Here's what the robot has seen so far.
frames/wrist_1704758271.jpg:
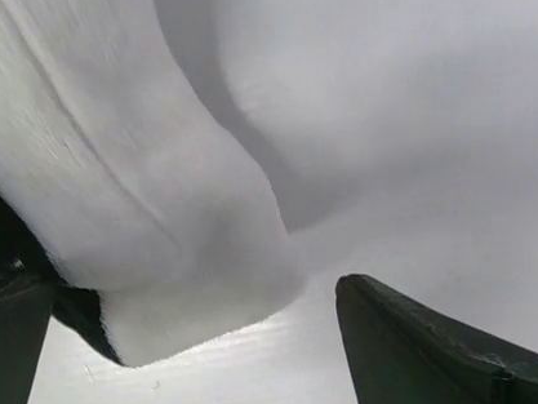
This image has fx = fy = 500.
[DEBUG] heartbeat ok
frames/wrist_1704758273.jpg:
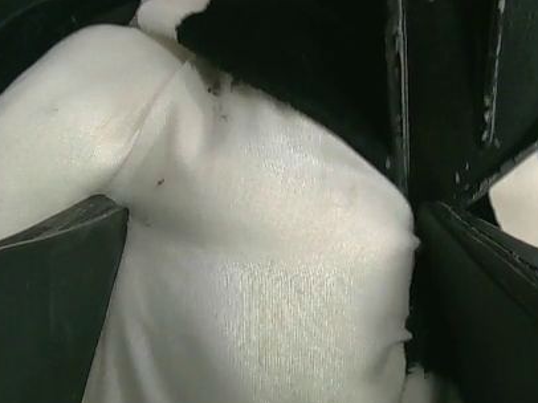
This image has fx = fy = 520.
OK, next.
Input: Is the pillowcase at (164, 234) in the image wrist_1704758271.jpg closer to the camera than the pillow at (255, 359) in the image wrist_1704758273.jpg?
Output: no
